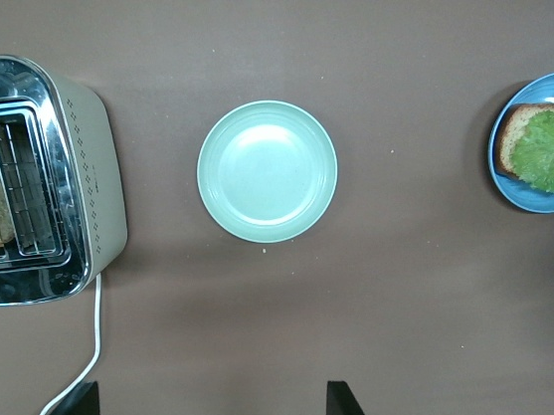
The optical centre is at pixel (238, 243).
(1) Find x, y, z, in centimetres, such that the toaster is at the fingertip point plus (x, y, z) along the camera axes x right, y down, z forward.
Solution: (-18.2, -17.5, 20.5)
